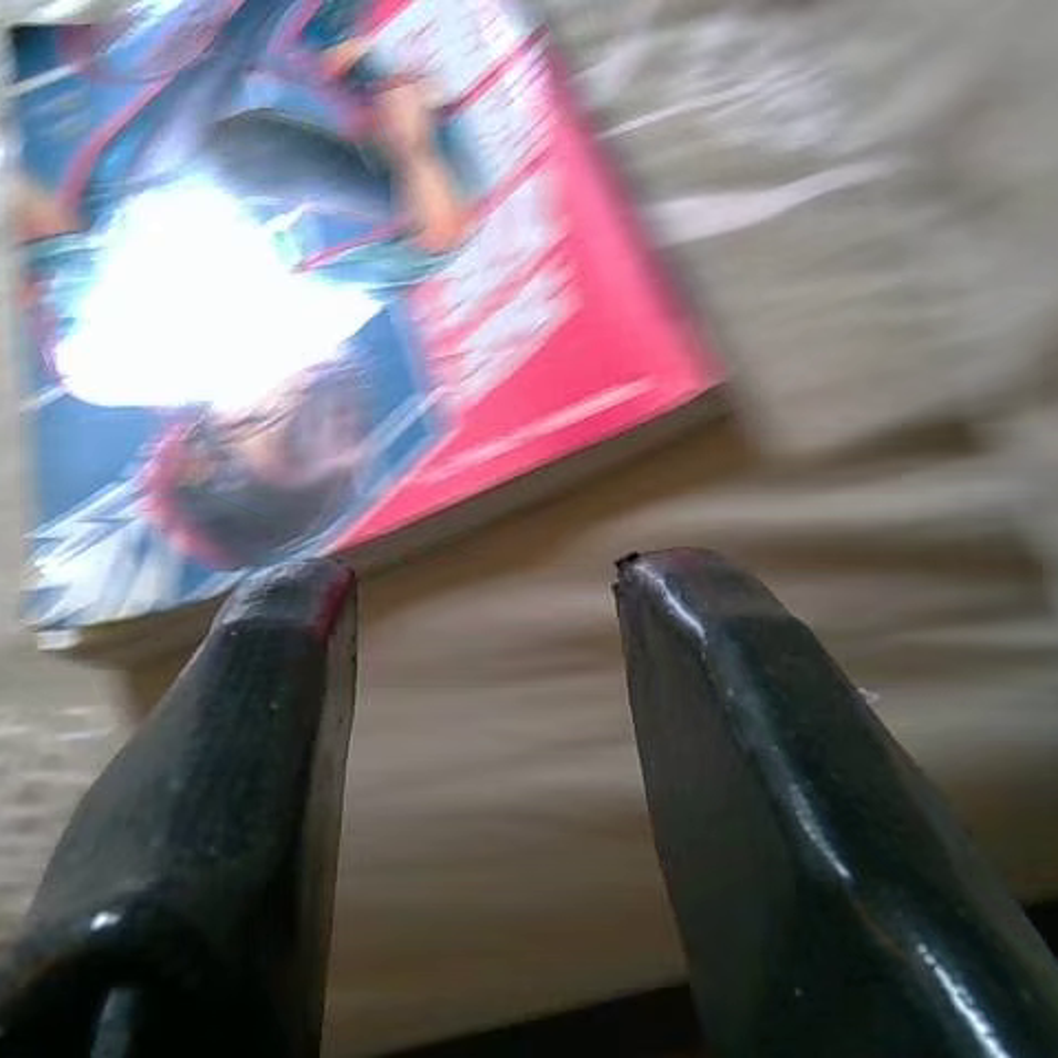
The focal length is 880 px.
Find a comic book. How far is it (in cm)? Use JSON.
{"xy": [342, 287], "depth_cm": 19.6}
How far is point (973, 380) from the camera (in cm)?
15.4
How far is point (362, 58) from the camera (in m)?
0.216
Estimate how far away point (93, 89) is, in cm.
24.4
